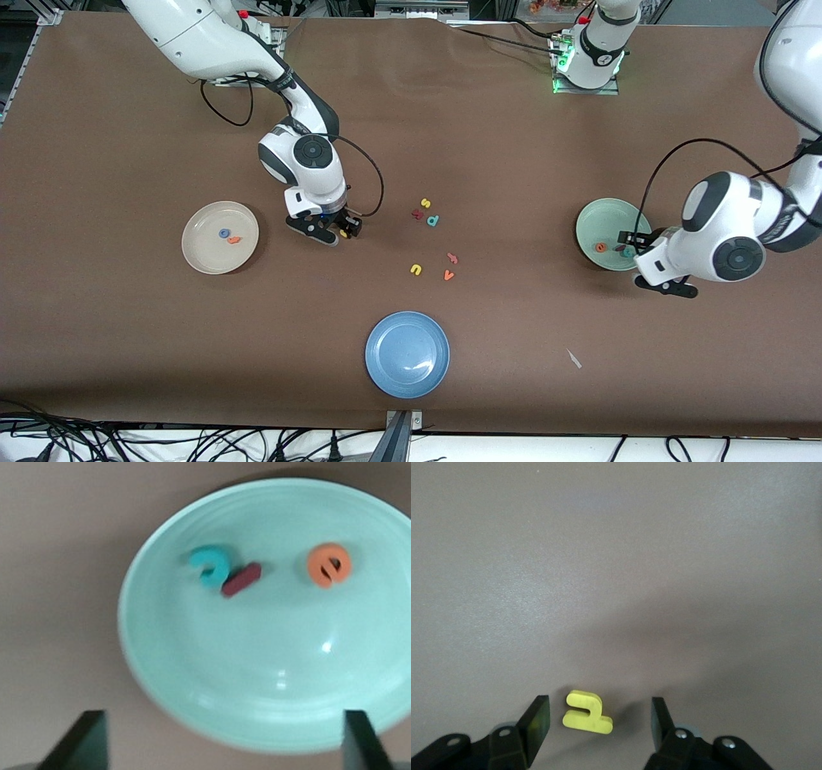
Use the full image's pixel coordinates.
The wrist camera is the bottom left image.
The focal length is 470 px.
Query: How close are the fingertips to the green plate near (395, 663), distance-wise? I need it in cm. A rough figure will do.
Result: Close to 17 cm.
